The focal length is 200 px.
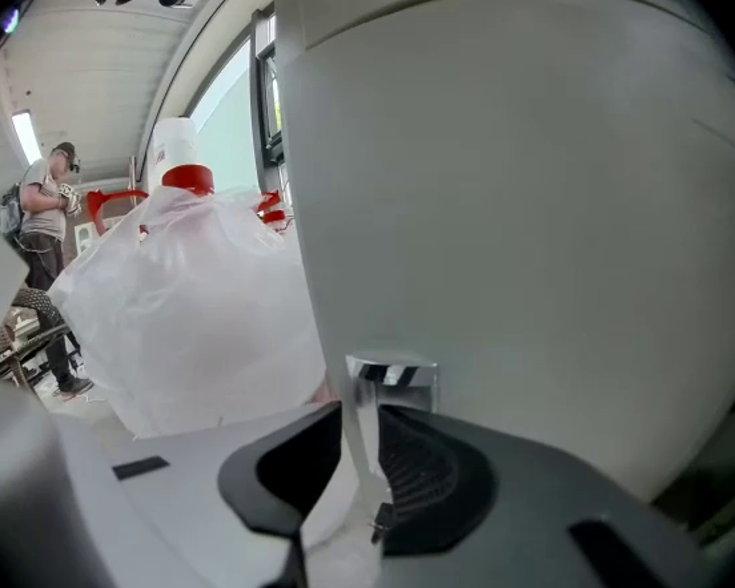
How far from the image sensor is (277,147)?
989 millimetres

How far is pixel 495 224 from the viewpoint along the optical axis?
7.4 centimetres

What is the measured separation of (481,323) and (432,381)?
0.038 metres

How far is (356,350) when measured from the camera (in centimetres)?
10.5

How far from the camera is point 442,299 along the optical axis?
0.090 m

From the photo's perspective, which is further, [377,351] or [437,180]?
[377,351]

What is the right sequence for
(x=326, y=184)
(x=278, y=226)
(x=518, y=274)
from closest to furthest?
(x=518, y=274) → (x=326, y=184) → (x=278, y=226)

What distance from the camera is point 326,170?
98 millimetres

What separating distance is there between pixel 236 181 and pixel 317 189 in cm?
177.5

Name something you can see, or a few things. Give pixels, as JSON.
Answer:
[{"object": "person", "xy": [43, 209]}, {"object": "pale grey locker door", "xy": [534, 194]}]

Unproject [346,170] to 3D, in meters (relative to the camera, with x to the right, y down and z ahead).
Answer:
(-0.011, -0.064, 0.096)

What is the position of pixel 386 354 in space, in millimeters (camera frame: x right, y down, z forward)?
(10, 31, 100)

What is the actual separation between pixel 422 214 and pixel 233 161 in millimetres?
1892

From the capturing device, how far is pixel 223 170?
53.70 inches

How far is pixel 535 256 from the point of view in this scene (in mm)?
69

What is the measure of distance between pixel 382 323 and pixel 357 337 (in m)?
0.016

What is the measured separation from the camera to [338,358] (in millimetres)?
107

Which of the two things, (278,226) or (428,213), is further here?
(278,226)
